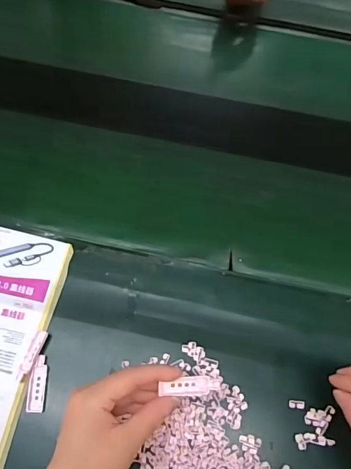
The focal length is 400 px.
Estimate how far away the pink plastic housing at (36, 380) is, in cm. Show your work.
Edge pixels: (41, 354), (34, 413)
Physical size ~ 6.0 cm
Size in pixels = sqrt((41 - 34)**2 + (413 - 354)**2) = 59 px
Depth = focal length * physical size / size in pixels = 400 * 6.0 / 59 = 40.7 cm
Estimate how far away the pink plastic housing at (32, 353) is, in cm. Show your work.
Edge pixels: (44, 331), (18, 381)
Physical size ~ 5.8 cm
Size in pixels = sqrt((44 - 18)**2 + (381 - 331)**2) = 56 px
Depth = focal length * physical size / size in pixels = 400 * 5.8 / 56 = 41.4 cm
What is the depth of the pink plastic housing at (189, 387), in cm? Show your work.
Edge pixels: (158, 388), (220, 385)
Physical size ~ 5.4 cm
Size in pixels = sqrt((220 - 158)**2 + (388 - 385)**2) = 62 px
Depth = focal length * physical size / size in pixels = 400 * 5.4 / 62 = 34.8 cm
